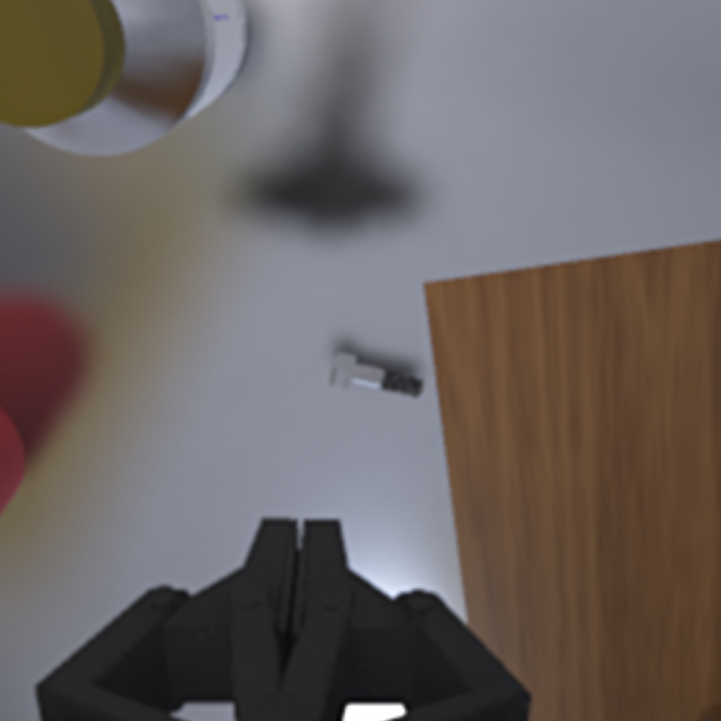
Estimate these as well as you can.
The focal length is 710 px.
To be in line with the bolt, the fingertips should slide 1.8 centimeters to the right.
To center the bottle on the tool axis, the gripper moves 3.6 centimeters to the left and 10.4 centimeters up.
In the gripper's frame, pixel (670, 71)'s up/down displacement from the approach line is 8.9 centimeters up.
